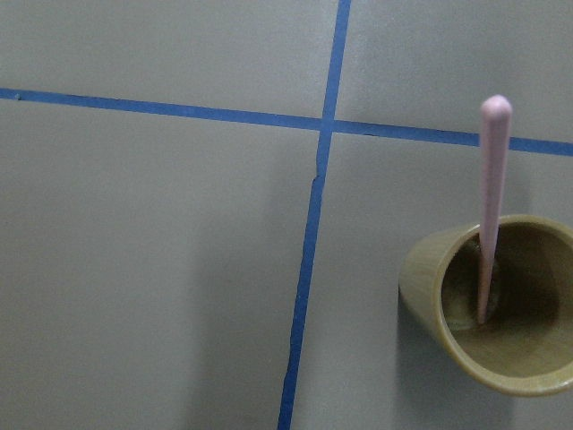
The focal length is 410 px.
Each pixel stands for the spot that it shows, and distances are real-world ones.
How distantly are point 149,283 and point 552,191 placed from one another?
0.327 m

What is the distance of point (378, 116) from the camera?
0.334m

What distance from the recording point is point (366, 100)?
336mm

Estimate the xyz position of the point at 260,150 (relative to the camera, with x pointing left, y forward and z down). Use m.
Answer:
(0.023, 0.344, -0.053)

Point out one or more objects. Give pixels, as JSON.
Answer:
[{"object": "tan cup", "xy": [420, 287]}]

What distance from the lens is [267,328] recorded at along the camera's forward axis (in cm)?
33.2

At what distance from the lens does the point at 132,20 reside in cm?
36.7

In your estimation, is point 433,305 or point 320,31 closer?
point 433,305

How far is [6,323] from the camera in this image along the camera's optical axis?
359mm

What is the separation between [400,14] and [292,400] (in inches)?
12.65

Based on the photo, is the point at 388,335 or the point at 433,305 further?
the point at 388,335

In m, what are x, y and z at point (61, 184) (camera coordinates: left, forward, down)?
(0.199, 0.363, -0.026)

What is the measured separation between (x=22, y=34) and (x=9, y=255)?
203 millimetres

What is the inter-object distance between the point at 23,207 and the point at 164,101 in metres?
0.157

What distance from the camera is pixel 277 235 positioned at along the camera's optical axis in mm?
336

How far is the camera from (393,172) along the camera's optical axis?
32.9 cm

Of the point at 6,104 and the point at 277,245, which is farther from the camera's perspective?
the point at 6,104

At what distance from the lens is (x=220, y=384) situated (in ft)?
1.091
